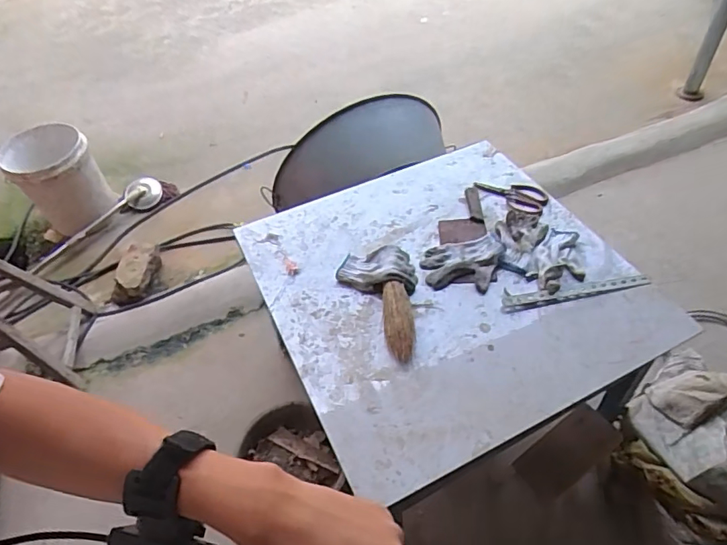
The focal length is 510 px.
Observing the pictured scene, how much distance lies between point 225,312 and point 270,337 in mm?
192

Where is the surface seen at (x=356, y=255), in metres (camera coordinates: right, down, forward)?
(-0.016, -0.043, 1.260)

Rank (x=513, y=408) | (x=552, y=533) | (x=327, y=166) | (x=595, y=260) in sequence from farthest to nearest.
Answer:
(x=327, y=166), (x=552, y=533), (x=595, y=260), (x=513, y=408)

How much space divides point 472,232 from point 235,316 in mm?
958

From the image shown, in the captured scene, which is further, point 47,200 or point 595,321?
point 47,200

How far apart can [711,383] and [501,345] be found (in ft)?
2.633

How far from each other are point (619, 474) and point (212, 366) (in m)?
1.356

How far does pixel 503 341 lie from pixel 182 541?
86.2 centimetres

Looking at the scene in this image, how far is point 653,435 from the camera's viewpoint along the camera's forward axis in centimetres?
140.3

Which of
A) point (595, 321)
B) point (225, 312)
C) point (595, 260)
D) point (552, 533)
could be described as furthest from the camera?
point (225, 312)

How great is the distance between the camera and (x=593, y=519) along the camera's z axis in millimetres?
1334

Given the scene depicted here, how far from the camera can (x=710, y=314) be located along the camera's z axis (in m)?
1.759

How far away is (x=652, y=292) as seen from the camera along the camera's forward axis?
1.169 metres

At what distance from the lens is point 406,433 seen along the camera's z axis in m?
0.955

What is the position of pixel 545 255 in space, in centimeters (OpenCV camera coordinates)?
(44.9, -4.2, 123.3)

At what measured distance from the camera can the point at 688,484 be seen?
49.23 inches

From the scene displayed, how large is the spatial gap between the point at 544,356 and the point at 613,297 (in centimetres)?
25.1

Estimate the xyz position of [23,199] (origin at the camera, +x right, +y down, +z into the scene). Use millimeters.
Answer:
(-1577, -341, 2397)

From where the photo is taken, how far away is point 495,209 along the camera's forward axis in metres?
1.370

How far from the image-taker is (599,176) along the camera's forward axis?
7.478 ft

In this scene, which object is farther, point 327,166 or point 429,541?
point 327,166

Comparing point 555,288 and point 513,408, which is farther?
point 555,288

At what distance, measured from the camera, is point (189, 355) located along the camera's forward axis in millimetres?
1850
